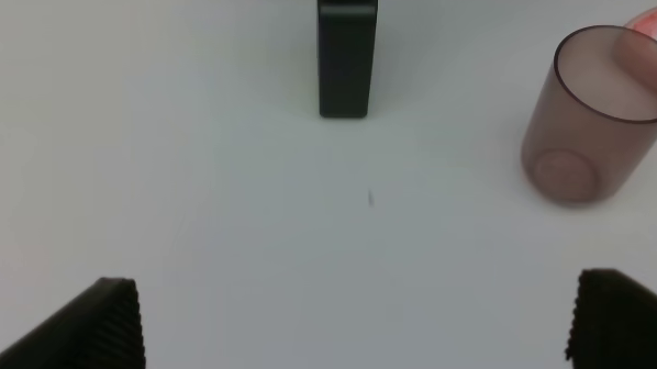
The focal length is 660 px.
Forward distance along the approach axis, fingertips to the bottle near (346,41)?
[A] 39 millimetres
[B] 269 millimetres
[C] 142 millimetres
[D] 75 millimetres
B
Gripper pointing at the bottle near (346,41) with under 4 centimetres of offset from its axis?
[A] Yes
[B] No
A
